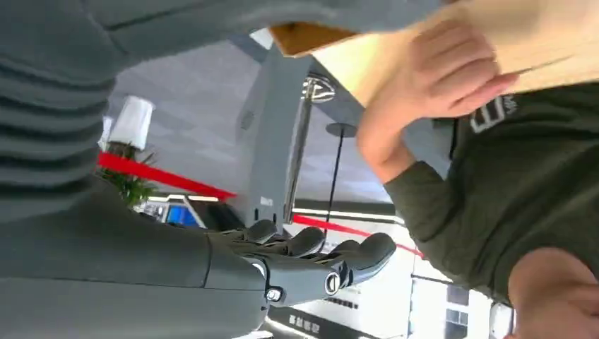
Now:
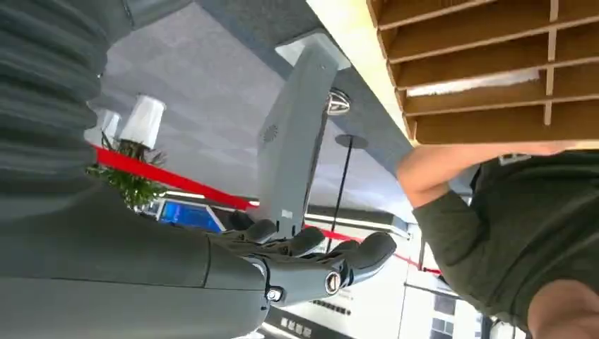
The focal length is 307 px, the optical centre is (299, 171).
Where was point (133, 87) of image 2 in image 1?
[121, 89]
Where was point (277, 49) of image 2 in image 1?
[252, 35]
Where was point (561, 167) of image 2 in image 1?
[539, 125]
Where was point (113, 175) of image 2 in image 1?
[106, 176]
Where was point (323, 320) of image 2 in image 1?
[331, 315]
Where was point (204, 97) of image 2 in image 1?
[190, 93]
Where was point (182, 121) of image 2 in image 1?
[172, 121]
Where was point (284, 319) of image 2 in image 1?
[292, 316]
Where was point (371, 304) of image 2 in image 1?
[378, 297]
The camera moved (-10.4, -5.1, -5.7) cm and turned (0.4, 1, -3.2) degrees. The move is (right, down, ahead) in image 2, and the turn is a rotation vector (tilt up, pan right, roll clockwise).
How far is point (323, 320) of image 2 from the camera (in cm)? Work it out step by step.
Same point in image 1: (331, 315)
Lens distortion: small
Without the rotation = (331, 315) rotated by (-0.4, -1, 3.2) degrees = (318, 319)
Parallax in x = 318 - 323 = -5 px, too small to triangulate
Estimated depth ≈ 535.7 cm
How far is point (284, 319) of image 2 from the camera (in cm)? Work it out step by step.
Same point in image 1: (292, 316)
Lens distortion: small
Without the rotation = (292, 316) rotated by (-0.4, -1, 3.2) degrees = (278, 318)
Parallax in x = 278 - 284 = -6 px, too small to triangulate
Estimated depth ≈ 584.8 cm
